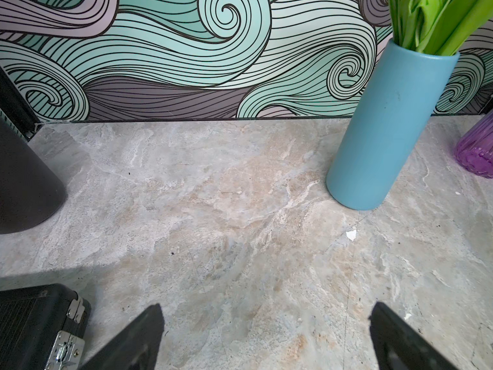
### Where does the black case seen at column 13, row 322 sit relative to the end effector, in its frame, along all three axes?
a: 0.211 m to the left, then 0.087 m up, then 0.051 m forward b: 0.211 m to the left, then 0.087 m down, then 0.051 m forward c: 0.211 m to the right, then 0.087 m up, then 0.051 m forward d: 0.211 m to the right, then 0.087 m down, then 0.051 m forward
b

